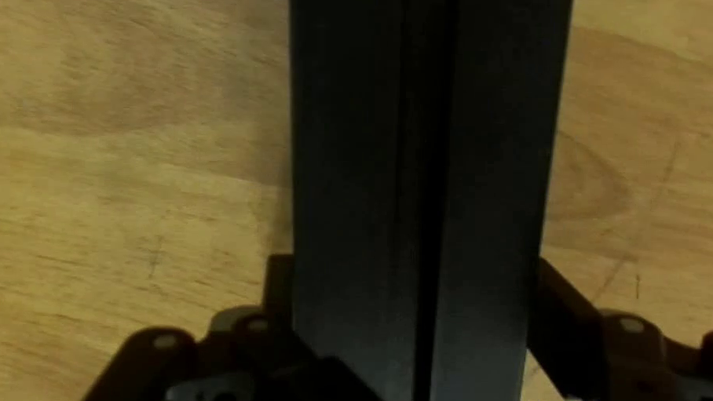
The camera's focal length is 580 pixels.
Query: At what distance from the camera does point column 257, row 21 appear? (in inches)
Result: 7.8 inches
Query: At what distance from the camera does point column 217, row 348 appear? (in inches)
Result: 4.7 inches
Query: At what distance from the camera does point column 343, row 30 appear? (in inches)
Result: 5.3 inches
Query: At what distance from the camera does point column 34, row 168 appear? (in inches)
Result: 8.1 inches
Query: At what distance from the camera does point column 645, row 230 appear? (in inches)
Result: 9.0 inches
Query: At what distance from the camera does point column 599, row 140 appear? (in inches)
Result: 8.6 inches
